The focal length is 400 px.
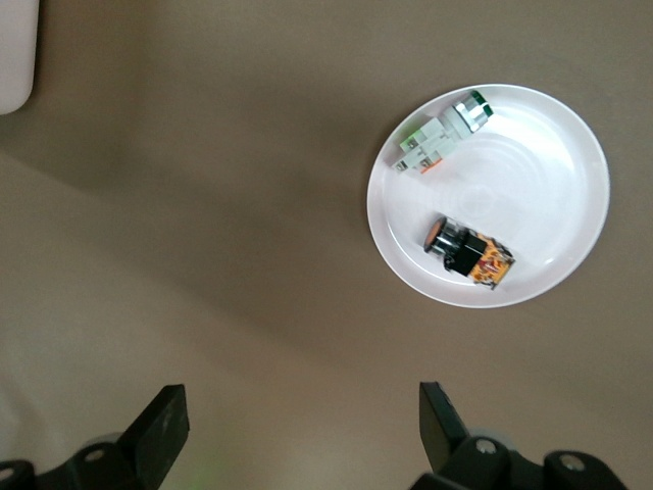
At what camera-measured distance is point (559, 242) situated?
32.8 cm

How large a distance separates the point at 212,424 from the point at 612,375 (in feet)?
1.45

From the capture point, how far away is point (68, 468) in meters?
0.10

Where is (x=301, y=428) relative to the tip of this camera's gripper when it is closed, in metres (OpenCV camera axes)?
(-0.022, 0.154, 0.300)

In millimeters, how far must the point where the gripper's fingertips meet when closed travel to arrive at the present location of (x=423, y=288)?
217

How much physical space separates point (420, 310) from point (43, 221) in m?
0.44

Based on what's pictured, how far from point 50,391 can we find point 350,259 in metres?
0.49

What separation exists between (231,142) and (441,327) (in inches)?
10.53

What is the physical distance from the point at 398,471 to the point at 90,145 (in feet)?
1.61

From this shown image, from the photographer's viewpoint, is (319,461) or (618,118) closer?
(618,118)

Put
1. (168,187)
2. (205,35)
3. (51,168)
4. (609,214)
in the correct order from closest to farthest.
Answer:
(609,214), (205,35), (168,187), (51,168)

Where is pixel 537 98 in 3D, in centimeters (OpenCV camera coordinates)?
(15.5, -11.0, 29.1)

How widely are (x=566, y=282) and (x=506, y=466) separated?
0.29 meters

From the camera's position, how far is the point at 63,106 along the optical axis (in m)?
0.40

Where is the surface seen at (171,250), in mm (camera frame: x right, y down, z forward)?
(-170, 4, 426)

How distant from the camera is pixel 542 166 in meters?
0.31

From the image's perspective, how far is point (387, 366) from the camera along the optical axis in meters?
0.41

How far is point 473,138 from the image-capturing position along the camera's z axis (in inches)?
12.59

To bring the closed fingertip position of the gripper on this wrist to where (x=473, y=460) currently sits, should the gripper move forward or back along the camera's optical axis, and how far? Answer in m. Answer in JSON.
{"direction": "back", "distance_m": 0.066}

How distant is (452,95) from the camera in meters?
0.30

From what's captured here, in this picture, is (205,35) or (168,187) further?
(168,187)

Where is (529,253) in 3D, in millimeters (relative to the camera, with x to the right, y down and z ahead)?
(172, 6, 338)

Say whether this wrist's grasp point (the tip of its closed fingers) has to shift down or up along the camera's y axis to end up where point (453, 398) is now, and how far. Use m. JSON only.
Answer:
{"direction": "down", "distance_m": 0.096}

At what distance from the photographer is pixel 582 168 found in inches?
11.94

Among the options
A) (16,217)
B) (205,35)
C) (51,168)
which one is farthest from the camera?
(16,217)

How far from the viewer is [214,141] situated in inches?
14.79

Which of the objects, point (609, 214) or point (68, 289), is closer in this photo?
point (609, 214)
